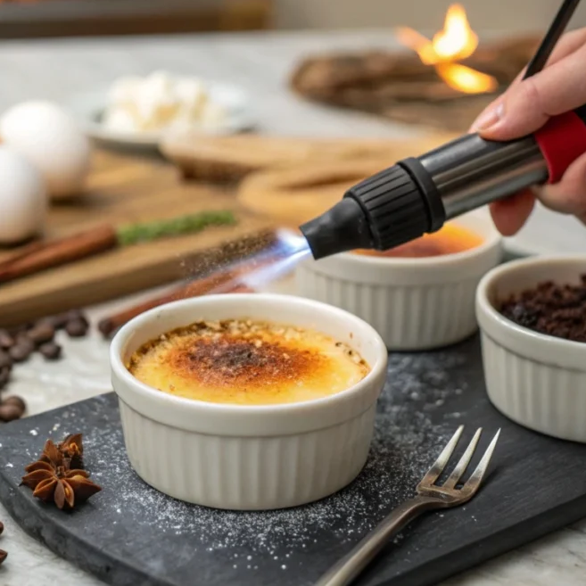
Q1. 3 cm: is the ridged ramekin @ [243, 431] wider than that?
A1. Yes.

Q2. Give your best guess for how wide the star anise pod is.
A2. 2.2 cm.

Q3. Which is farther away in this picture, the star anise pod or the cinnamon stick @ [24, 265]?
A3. The cinnamon stick.

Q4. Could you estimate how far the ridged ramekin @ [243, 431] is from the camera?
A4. 51.4 cm.

